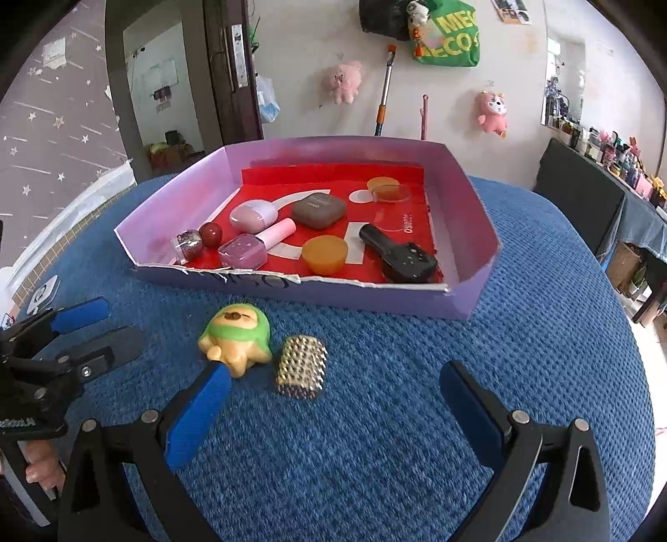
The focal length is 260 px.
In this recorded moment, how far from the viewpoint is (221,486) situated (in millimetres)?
100

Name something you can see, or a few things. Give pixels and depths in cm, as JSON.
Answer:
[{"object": "gold studded cylinder", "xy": [302, 367], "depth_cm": 12.9}, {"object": "blue textured cloth", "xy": [542, 334], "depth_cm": 14.9}, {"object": "purple box", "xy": [471, 217], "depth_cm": 16.9}, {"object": "pink case", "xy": [253, 215], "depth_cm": 24.3}, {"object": "dark bottle", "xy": [400, 254], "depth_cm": 18.7}, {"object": "brown case", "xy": [319, 212], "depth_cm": 24.6}]

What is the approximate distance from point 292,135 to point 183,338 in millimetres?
1432

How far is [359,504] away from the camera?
0.309 feet

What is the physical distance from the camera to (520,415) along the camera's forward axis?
6.1 cm

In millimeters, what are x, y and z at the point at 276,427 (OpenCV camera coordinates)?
(-33, 78, 126)

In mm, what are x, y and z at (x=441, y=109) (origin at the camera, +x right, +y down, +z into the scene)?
(538, -897, 963)

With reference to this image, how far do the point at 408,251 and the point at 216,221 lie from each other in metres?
0.23

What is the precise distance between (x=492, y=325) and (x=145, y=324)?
0.938 ft

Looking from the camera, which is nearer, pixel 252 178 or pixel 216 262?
pixel 216 262

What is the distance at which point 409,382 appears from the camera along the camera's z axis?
5.54 inches

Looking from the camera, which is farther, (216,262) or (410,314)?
(216,262)

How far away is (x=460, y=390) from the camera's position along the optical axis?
0.09 metres

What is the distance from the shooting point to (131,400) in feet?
0.43

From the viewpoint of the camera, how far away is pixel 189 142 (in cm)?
319.2

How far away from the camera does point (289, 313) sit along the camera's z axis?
0.18 meters

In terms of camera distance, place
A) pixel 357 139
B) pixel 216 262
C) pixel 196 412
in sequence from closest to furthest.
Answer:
pixel 196 412 < pixel 216 262 < pixel 357 139

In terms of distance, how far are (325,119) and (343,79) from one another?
0.28m
